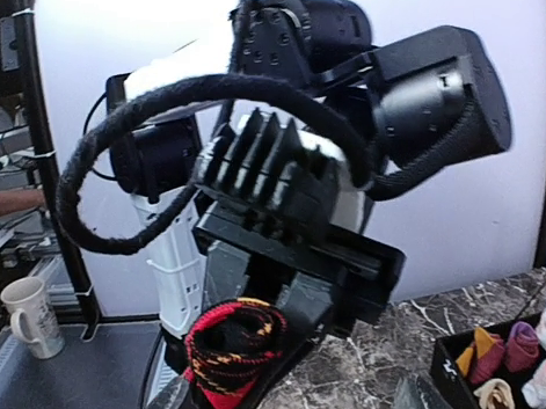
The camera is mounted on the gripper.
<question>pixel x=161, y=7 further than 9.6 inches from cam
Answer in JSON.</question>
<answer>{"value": true}</answer>
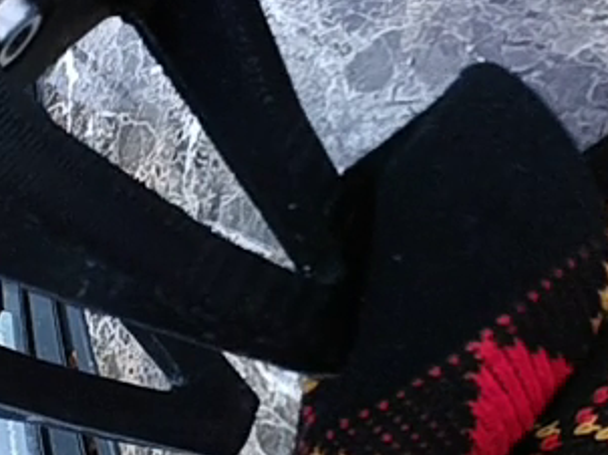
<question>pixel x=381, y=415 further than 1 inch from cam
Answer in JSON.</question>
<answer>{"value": true}</answer>
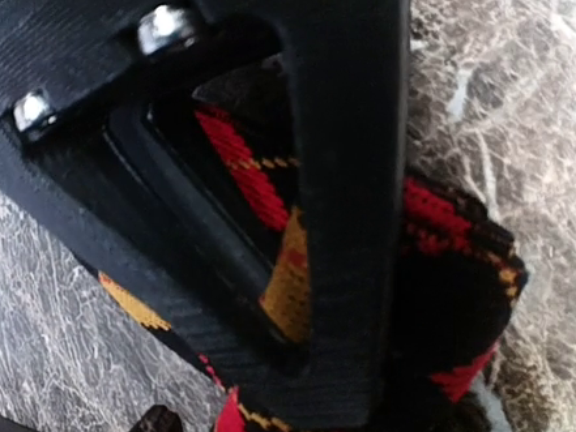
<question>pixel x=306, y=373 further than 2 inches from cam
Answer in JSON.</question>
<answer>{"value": true}</answer>
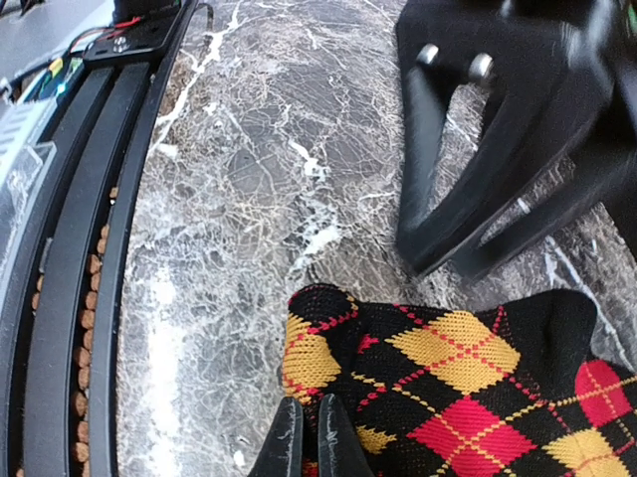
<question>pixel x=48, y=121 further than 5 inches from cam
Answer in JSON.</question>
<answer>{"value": true}</answer>
